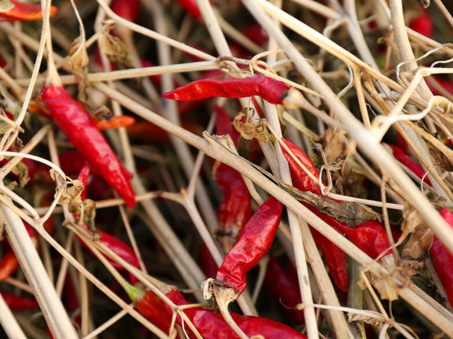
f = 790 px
Report the depth value at the wrinkled pepper skin at x=88, y=140. Roughly is fine. Write numbers in words.
Three hundred six millimetres
Camera-to-spot at pixel x=304, y=185 range? Roughly is fine. Write numbers in words.
Two hundred seventy-nine millimetres
Estimate the distance that separates the spot at pixel x=304, y=185 and the wrinkled pepper skin at x=88, y=140. Roughly is fine. Write numbers in words.
Eighty-nine millimetres
Measure the straight-line distance from the spot at pixel x=448, y=185 to the spot at pixel x=91, y=144. Roughly is fine. Write numbers in words.
One hundred thirty-six millimetres
Compute the depth of the spot at pixel x=227, y=287 in camera coordinates. Roughly is fine. Write numbers in words.
Two hundred seventy-four millimetres
How far does the spot at pixel x=448, y=185 lie from the point of view of this shot? Roughly is fine. Write numbers in words.
Two hundred seventy-four millimetres
what depth is the spot at pixel x=91, y=144 at
Roughly is fine. Write numbers in words.
Three hundred six millimetres
